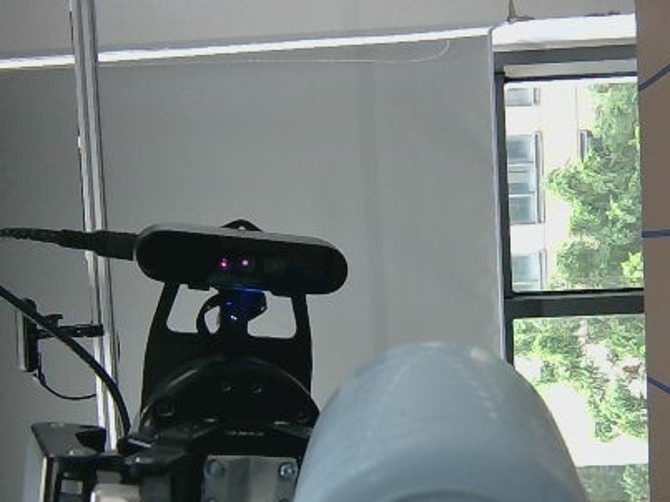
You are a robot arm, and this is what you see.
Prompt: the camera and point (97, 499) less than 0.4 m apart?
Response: yes

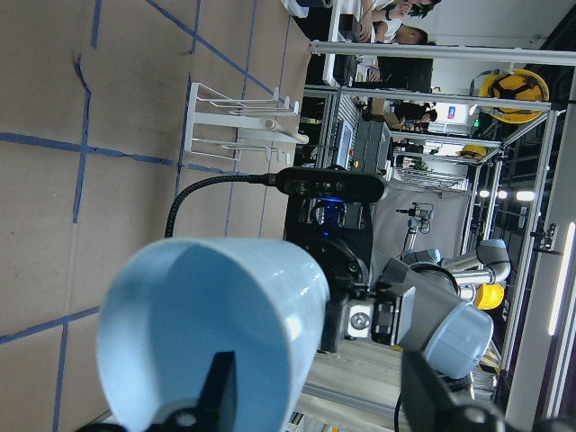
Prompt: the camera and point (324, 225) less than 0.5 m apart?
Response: yes

